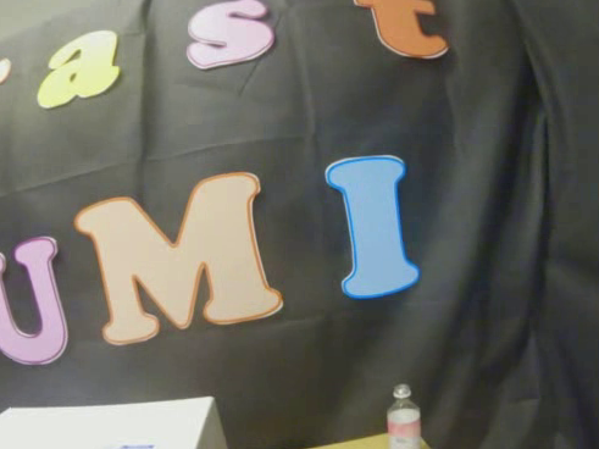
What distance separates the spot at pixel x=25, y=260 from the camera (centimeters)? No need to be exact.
70
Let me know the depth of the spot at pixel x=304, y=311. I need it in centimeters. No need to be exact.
74
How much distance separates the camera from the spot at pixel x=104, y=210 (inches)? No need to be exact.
28
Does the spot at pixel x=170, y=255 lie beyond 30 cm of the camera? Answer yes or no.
Yes.
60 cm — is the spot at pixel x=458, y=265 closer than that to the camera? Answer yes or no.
No.
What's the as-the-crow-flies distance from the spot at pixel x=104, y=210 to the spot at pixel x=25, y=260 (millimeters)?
233
